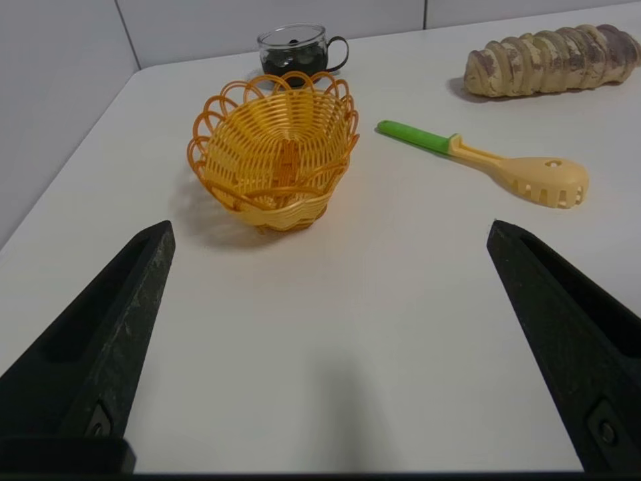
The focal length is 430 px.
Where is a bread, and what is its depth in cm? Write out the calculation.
Position in the image: (581, 57)
Edges: (549, 30), (556, 91)
Size in pixels = sqrt((556 - 549)**2 + (91 - 30)**2) = 61 px
Physical size ~ 5.7 cm
Depth = focal length * physical size / size in pixels = 430 * 5.7 / 61 = 40.2 cm
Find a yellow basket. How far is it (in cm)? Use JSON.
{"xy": [267, 155], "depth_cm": 34.9}
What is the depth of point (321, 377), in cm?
20.9
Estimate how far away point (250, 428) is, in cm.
19.4
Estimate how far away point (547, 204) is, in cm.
27.8
